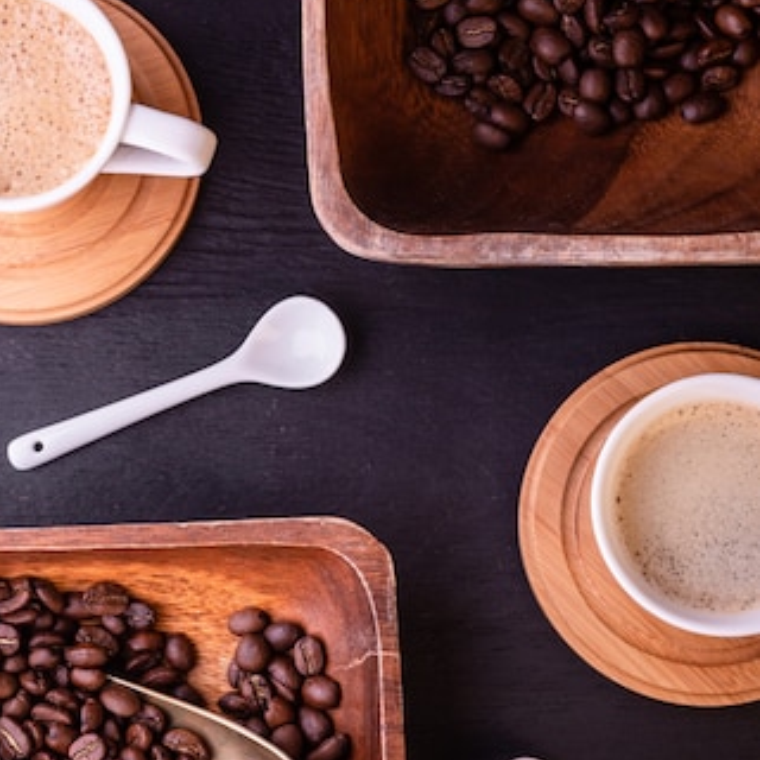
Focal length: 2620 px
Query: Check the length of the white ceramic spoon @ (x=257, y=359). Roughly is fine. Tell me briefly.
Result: Somewhere around 10cm.
